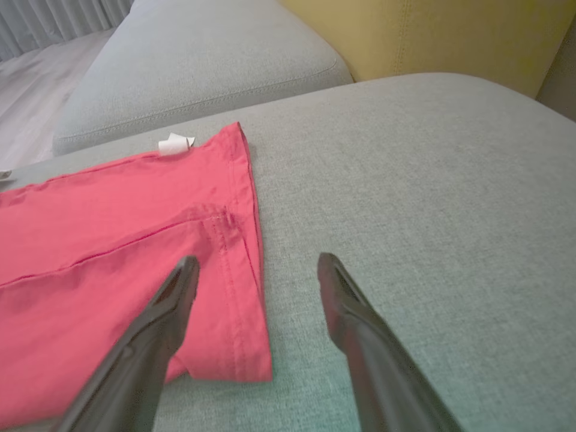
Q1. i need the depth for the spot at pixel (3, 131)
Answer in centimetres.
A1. 141.4 cm, roughly.

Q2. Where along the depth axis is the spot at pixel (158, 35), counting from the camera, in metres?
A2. It's 0.689 m away.

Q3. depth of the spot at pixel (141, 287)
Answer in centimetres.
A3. Depth: 15.7 cm.

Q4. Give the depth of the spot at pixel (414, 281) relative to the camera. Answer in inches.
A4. 6.6 in, roughly.

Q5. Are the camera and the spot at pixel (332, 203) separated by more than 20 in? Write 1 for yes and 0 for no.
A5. 0

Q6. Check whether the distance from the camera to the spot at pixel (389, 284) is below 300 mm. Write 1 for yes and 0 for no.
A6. 1

